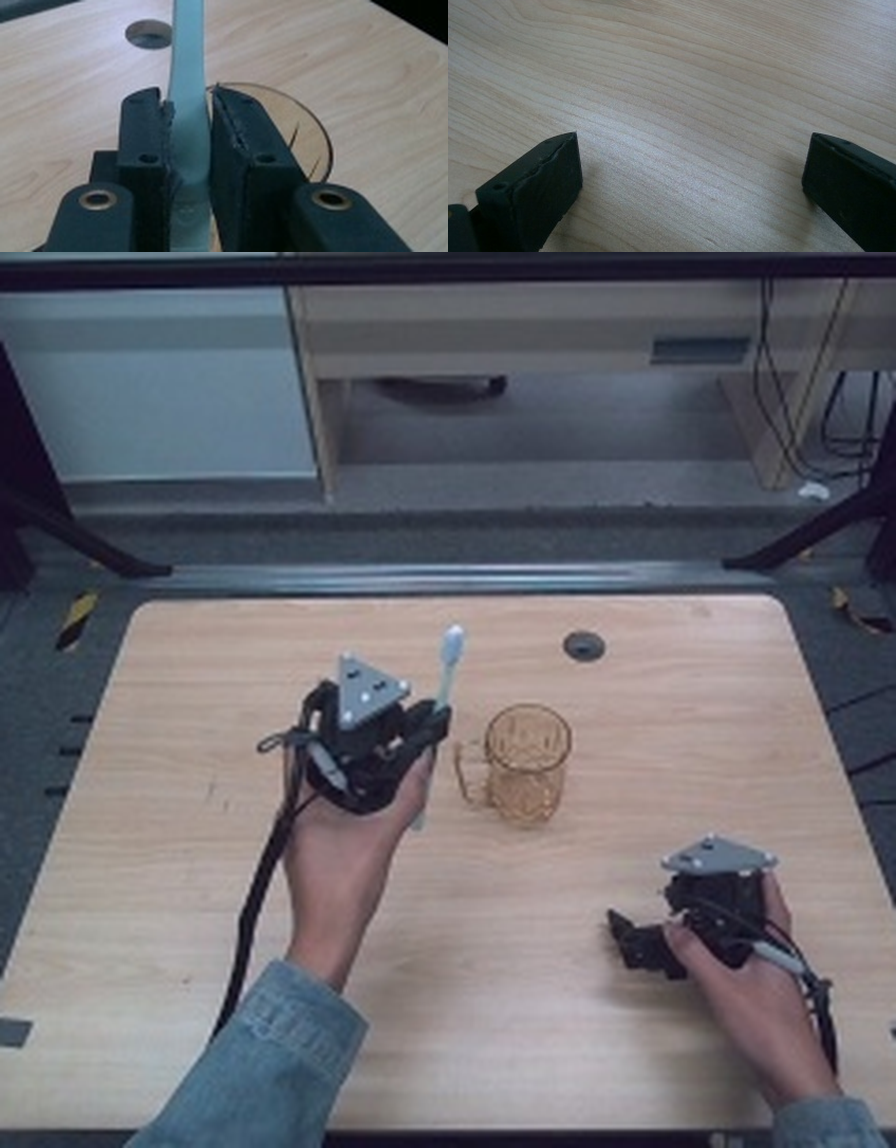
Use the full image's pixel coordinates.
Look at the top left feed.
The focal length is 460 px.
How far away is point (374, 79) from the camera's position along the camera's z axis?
1.439 feet

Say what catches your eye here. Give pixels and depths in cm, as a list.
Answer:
- toothbrush (187,39): 11.8 cm

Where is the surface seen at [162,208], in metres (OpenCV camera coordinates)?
(-0.011, 0.014, 0.080)

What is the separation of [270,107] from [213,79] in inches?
6.15

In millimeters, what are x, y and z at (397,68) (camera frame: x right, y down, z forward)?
(156, -53, 453)

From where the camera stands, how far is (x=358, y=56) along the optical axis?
45.9 cm

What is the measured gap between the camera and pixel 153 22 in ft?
1.49

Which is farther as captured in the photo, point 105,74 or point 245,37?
point 245,37

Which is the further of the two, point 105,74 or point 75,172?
point 105,74

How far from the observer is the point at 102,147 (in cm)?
33.2

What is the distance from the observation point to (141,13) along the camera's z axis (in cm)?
46.2

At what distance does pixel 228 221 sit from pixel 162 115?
0.089 feet

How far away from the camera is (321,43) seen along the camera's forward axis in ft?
1.53

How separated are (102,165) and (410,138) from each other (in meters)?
0.35

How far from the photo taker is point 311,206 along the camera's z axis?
0.246 feet

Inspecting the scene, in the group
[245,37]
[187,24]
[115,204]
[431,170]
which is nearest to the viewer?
[115,204]

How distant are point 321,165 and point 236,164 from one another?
151 mm

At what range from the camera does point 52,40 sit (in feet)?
1.34
